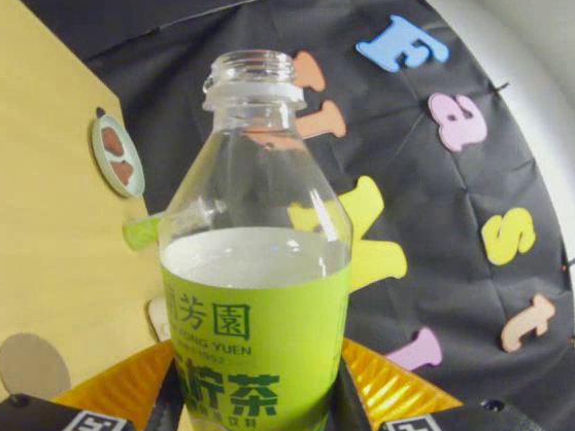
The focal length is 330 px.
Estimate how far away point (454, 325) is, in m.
0.853
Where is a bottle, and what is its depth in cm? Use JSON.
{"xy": [256, 234], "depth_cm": 8.9}
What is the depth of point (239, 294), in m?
0.085
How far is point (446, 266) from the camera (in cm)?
90.1
